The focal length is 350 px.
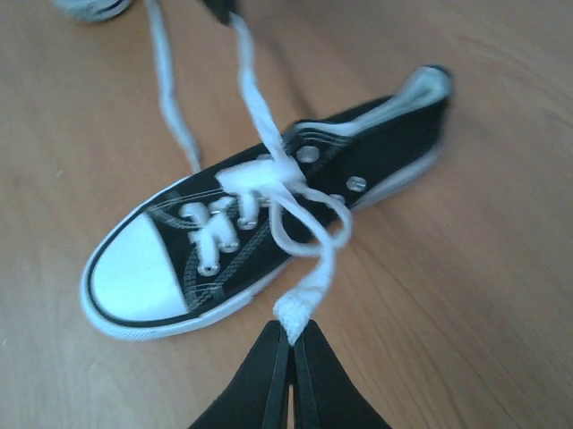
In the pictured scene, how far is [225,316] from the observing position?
20.9 centimetres

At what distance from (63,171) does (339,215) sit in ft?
0.684

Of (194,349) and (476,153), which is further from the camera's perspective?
(476,153)

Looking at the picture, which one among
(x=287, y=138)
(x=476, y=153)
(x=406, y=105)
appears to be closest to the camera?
(x=287, y=138)

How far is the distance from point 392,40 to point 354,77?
0.055 metres

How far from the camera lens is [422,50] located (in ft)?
0.995

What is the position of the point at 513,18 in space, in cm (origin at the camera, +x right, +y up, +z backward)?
(20.6, 17.9, -31.6)

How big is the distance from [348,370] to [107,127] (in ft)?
0.822

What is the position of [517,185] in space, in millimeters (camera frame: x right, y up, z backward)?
(168, 21, -254)

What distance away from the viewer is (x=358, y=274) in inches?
9.07

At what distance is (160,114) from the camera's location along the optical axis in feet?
0.918

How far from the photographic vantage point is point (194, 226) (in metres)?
0.203

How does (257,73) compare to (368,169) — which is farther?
(257,73)

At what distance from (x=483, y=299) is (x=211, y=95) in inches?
9.85

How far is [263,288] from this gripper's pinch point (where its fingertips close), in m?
0.123

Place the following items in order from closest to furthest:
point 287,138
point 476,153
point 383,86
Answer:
point 287,138 < point 476,153 < point 383,86

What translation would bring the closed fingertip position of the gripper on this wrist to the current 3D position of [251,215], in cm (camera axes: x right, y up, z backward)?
(-2.1, 3.3, -10.1)

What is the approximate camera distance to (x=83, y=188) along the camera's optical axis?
25.6 cm

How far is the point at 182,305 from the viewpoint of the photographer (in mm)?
189

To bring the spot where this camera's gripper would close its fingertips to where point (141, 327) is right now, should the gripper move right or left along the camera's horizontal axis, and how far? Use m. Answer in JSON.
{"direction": "left", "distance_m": 0.079}

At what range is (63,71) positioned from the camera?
29.8 centimetres

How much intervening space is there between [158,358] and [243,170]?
126 mm

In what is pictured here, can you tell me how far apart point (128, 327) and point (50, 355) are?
7.1cm

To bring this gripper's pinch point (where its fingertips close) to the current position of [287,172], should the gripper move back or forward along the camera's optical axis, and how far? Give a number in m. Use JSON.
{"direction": "forward", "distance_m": 0.094}

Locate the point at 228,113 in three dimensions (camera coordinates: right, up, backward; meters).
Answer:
(-0.047, 0.081, -0.280)

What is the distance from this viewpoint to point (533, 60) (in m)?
0.298

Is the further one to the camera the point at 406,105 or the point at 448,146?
the point at 448,146
